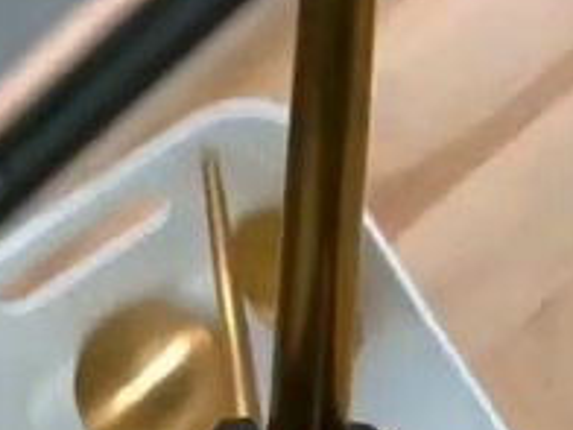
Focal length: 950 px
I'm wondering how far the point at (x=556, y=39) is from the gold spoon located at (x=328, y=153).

232 millimeters

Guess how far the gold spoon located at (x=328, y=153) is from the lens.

94 millimeters

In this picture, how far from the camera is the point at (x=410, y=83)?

313 millimeters

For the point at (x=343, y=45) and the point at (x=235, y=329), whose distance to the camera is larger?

the point at (x=235, y=329)

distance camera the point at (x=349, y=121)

94 millimeters

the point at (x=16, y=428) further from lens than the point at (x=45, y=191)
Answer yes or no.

no

